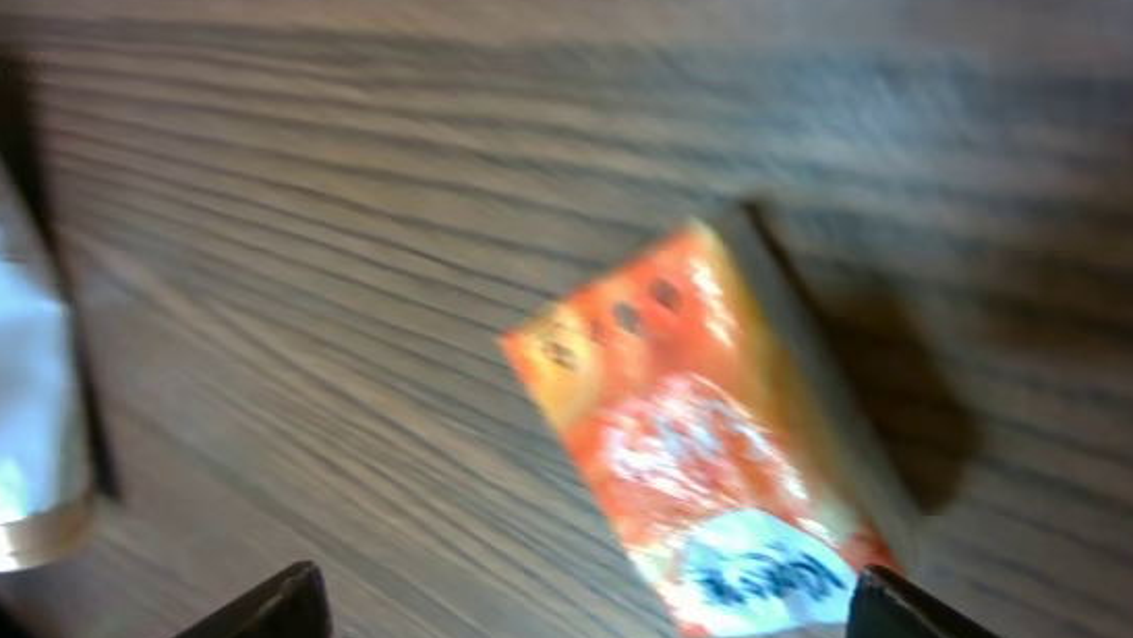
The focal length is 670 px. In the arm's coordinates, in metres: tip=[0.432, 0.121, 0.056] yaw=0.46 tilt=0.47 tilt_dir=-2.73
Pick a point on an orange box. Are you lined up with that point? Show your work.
Orange box: at (705, 452)
Going straight down, the gripper lands at: (665, 488)
Offset right in the image ~ 0.007 m
Offset up in the image ~ 0.010 m
Image right, in the arm's axes = (cos(yaw), sin(yaw)) = (cos(0.46), sin(0.46)) = (0.896, 0.444)
Image up, in the arm's axes = (-sin(yaw), cos(yaw)) = (-0.444, 0.896)
Move = offset right * image right + offset up * image up = 0.007 * (0.896, 0.444) + 0.010 * (-0.444, 0.896) = (0.002, 0.012) m
New position = tip + move = (0.432, 0.121) + (0.002, 0.012) = (0.434, 0.133) m
Length of the move = sqrt(0.002**2 + 0.012**2) = 0.012 m
Lined up (within 0.02 m)? 0.012 < 0.02, so yes
